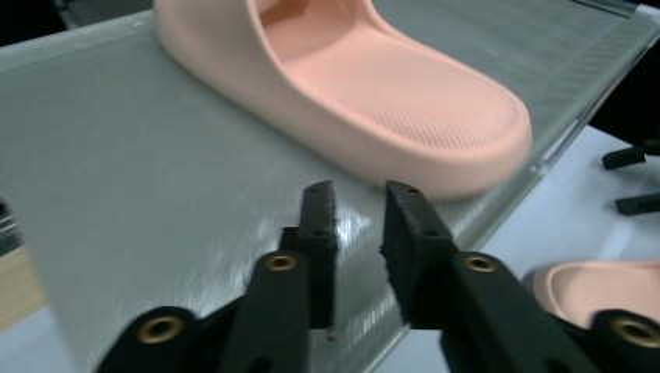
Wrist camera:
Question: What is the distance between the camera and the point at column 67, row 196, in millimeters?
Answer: Estimated at 144 millimeters.

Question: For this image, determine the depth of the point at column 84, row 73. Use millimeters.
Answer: Estimated at 203 millimeters.

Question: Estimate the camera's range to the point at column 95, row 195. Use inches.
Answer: Approximately 5.8 inches.

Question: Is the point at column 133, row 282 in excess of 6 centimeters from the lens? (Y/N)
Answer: Y

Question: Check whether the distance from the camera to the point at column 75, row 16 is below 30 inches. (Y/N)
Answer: N

